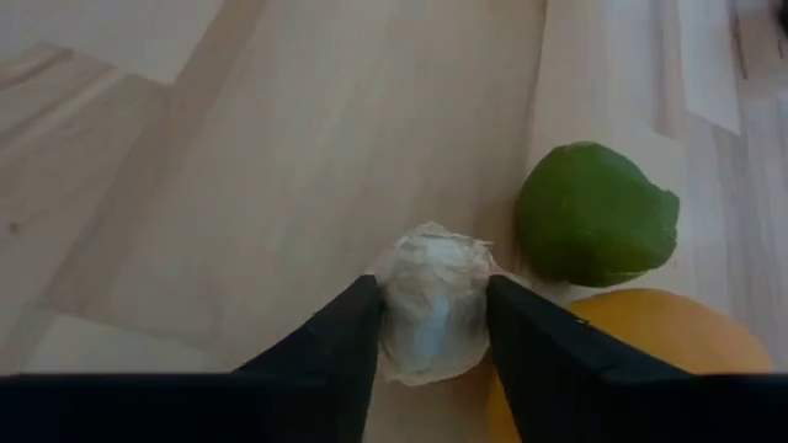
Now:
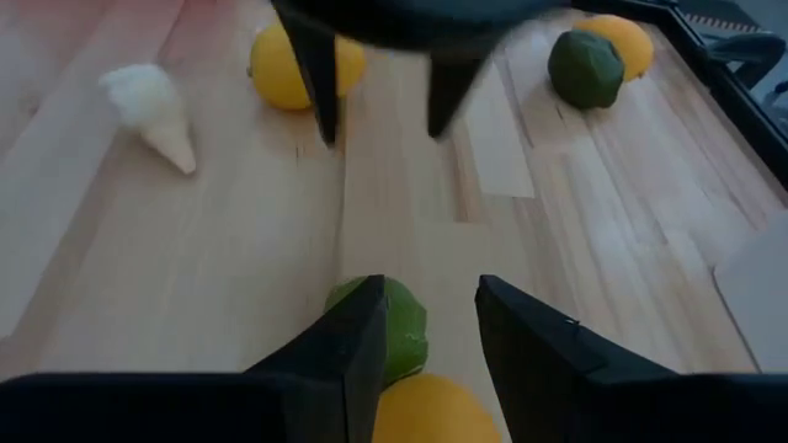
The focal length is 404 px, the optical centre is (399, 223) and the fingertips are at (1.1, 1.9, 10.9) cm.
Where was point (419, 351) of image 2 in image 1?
[661, 249]
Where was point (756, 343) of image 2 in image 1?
out of view
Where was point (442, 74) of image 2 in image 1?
out of view
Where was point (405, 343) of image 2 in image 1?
[645, 231]
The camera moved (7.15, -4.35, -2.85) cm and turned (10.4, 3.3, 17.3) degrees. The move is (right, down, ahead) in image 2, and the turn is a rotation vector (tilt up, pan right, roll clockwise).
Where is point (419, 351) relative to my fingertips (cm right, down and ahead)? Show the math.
Same point in image 1: (661, 249)
Lens distortion: small
Corrected for the turn = (661, 249) rotated by (-10.4, -3.3, -17.3) degrees = (639, 246)
Disparity in x = 639 - 419 = 220 px
Pixels from centre = 639 - 399 = 240 px
Depth = (focal length · move right - pixels from centre · move ahead) / disparity = (404 · 7.15 - 240 · (-2.85)) / 220 = (2888.6 - (-684)) / 220 = 3572.6 / 220 = 16.2 cm
Right of the camera = (x - centre x) · depth / focal length = (419 - 399) · 16.2 / 404 = 0.8 cm
Down from the camera = (y - centre y) · depth / focal length = (351 - 223) · 16.2 / 404 = 5.1 cm
From the fingertips = (right, down, depth) - fingertips = (0.8, 5.1, 16.2) - (1.1, 1.9, 10.9) = (-0.3, 3.2, 5.3) cm
Would closing now pinch that exact spot? no
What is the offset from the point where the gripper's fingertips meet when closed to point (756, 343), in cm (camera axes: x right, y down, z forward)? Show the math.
Same point in image 1: out of view, so can't triangulate
Depth ≈ 23.7 cm
Right of the camera ≈ 21.2 cm
Down from the camera ≈ 7.2 cm
From the fingertips = (right, down, depth) - fingertips = (21.2, 7.2, 23.7) - (1.1, 1.9, 10.9) = (20.1, 5.3, 12.8) cm
Would closing now pinch that exact spot? no
